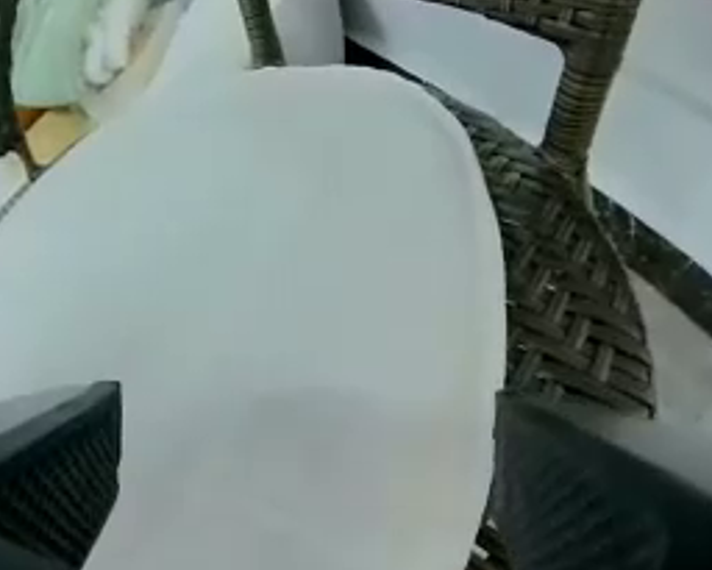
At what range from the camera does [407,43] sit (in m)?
0.59

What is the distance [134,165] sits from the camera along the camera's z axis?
237mm

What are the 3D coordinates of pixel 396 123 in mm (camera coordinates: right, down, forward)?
(23, -85, 214)

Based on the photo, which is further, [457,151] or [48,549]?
[457,151]

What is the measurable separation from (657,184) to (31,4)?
2.993 ft

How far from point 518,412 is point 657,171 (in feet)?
1.46

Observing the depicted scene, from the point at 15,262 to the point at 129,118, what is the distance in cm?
12.9

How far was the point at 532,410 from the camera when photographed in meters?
0.08

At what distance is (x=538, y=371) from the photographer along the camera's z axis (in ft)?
0.52

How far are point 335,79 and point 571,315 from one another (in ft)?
0.60

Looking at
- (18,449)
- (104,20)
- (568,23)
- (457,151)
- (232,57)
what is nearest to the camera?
(18,449)

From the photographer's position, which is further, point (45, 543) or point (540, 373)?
point (540, 373)

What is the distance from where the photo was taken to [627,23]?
0.438 ft

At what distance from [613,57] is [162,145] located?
252mm

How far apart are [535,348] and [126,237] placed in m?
0.21

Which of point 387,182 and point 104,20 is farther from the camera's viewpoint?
point 104,20

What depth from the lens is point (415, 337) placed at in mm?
169

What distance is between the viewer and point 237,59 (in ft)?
1.33

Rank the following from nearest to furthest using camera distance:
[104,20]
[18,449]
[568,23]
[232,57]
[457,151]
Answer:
[18,449] < [568,23] < [457,151] < [232,57] < [104,20]

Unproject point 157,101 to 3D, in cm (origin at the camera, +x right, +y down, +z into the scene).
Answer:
(-14.4, -13.0, 26.3)

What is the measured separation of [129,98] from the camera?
0.52 metres

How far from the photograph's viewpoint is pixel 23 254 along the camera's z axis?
0.22 meters

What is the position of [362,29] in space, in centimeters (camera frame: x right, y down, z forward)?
(2.2, -43.3, 63.3)
